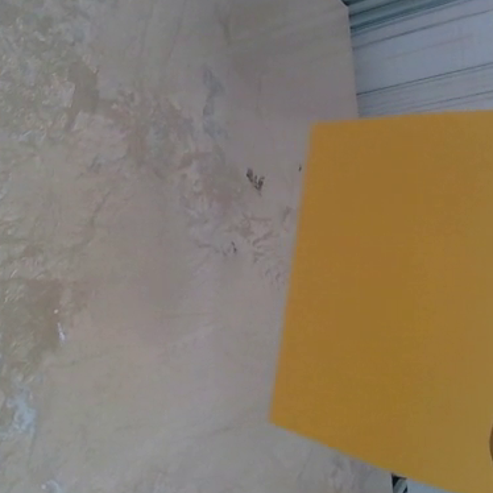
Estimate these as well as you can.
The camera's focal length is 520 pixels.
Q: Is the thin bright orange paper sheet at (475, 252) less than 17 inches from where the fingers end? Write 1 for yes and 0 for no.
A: 1
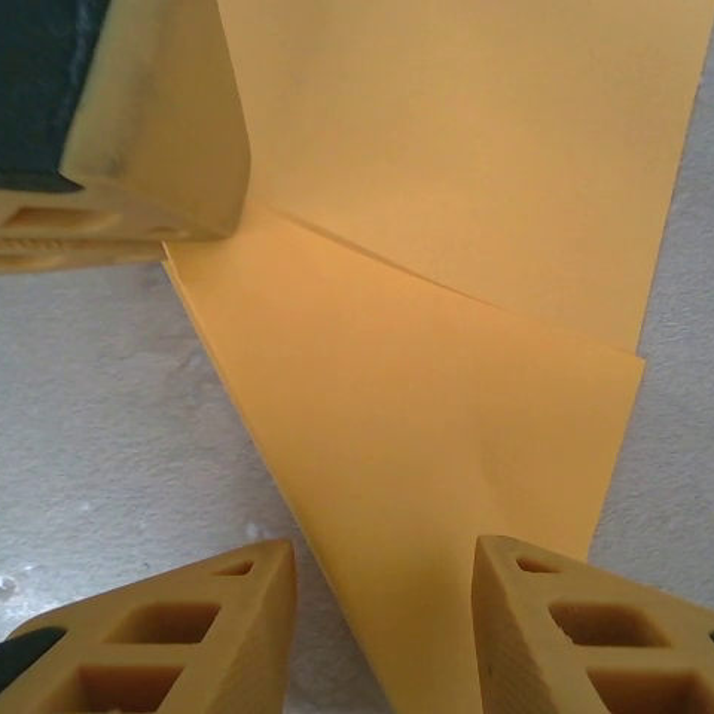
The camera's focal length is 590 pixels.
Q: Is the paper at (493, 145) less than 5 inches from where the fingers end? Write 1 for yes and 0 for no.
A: 1
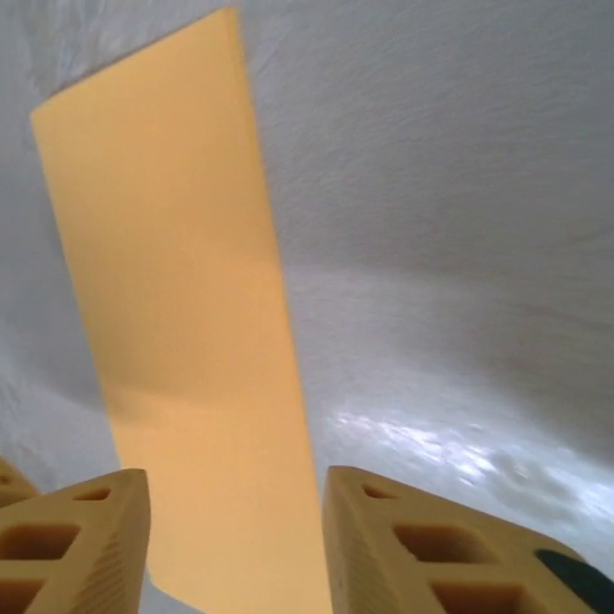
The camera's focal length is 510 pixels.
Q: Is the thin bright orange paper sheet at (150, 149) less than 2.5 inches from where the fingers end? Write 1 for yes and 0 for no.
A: 0
